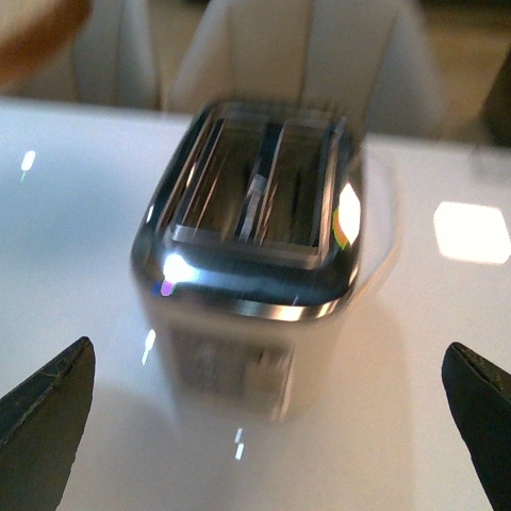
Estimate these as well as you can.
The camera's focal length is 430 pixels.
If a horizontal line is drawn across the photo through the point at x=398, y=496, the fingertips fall above it.
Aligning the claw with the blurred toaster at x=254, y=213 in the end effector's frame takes 0.006m to the right and 0.050m down.
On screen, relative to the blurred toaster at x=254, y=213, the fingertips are lower.
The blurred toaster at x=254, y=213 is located 0.202m from the end effector's fingertips.
